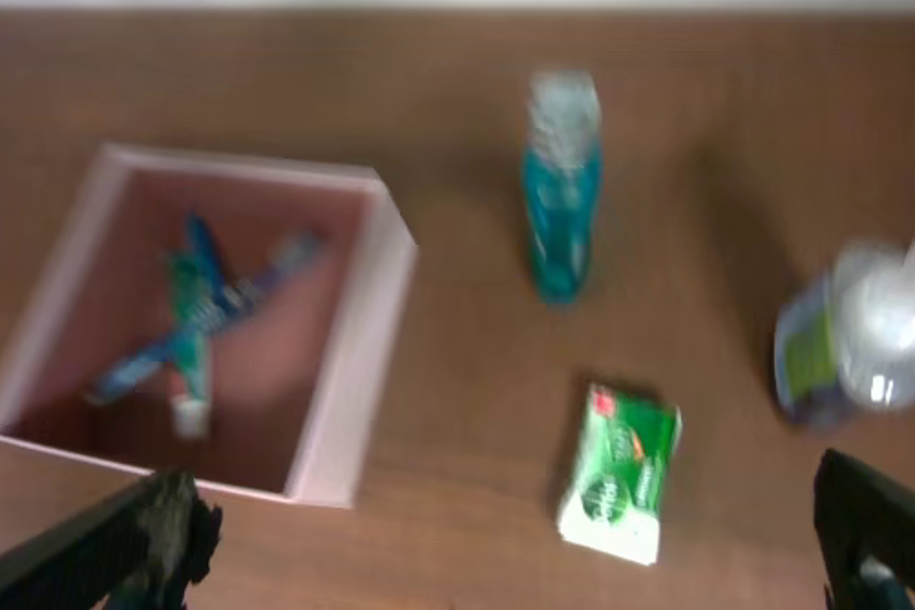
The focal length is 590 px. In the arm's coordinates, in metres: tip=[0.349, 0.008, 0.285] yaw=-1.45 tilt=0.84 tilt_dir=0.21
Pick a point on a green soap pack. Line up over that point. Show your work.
Green soap pack: pixel (631, 433)
Going straight down, the gripper lands at: (530, 526)
Error right in the picture ≈ 0.060 m
Error up in the picture ≈ 0.050 m
Picture right, in the arm's axes = (cos(yaw), sin(yaw)) = (cos(-1.45), sin(-1.45)) = (0.121, -0.993)
Picture up, in the arm's axes = (-sin(yaw), cos(yaw)) = (0.993, 0.121)
Move = error right × picture right + error up × picture up = 0.060 × (0.121, -0.993) + 0.050 × (0.993, 0.121) = (0.057, -0.054) m
New position = tip + move = (0.349, 0.008) + (0.057, -0.054) = (0.406, -0.046) m
Length of the move = √(0.057² + (-0.054)²) = 0.079 m
Lined up before moving (within 0.02 m)? 0.079 ≥ 0.02, so no
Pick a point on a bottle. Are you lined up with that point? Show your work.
Bottle: pixel (563, 156)
Going straight down, the gripper lands at: (530, 526)
Error right in the picture ≈ 0.023 m
Error up in the picture ≈ 0.159 m
Picture right, in the arm's axes = (cos(yaw), sin(yaw)) = (cos(-1.45), sin(-1.45)) = (0.121, -0.993)
Picture up, in the arm's axes = (-sin(yaw), cos(yaw)) = (0.993, 0.121)
Move = error right × picture right + error up × picture up = 0.023 × (0.121, -0.993) + 0.159 × (0.993, 0.121) = (0.161, -0.004) m
New position = tip + move = (0.349, 0.008) + (0.161, -0.004) = (0.510, 0.004) m
Length of the move = √(0.161² + (-0.004)²) = 0.161 m
Lined up (within 0.02 m)? 0.161 ≥ 0.02, so no
